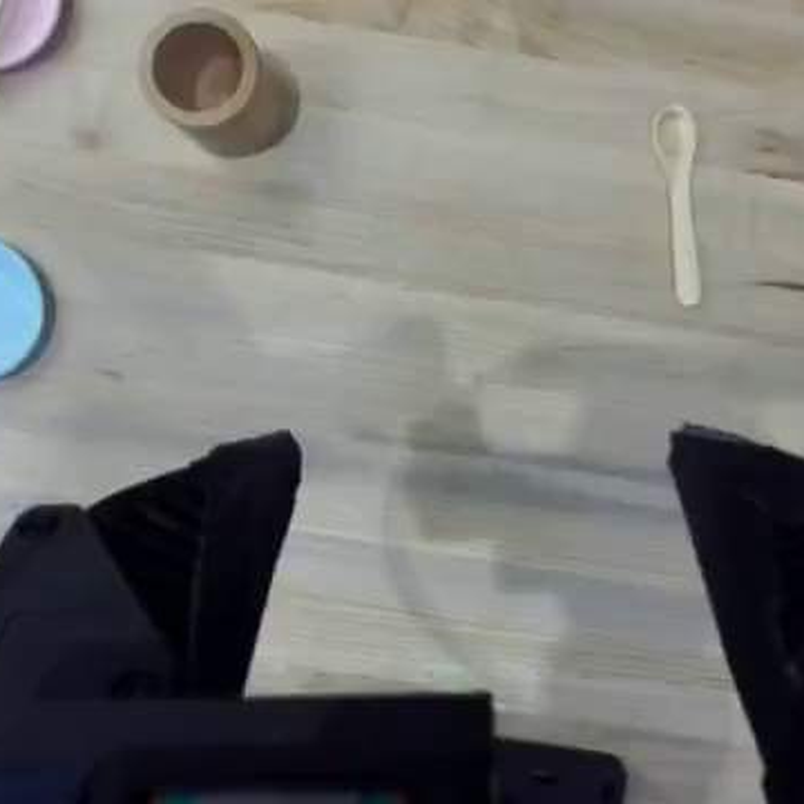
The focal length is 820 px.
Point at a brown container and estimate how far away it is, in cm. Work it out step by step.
Location: (217, 85)
Endpoints: (180, 127), (254, 43)
Size in the image = sqrt((254 - 180)^2 + (127 - 43)^2) = 112 px
True size: about 5.4 cm
Distance = focal length * true size / size in the image = 820 * 5.4 / 112 = 39.5 cm
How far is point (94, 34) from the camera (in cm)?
44.8
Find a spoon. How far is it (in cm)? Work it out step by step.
Location: (675, 126)
Endpoints: (673, 106), (679, 302)
Size in the image = sqrt((679 - 673)^2 + (302 - 106)^2) = 196 px
True size: about 11.0 cm
Distance = focal length * true size / size in the image = 820 * 11.0 / 196 = 46.0 cm
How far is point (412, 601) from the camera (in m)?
0.46
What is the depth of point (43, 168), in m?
0.45
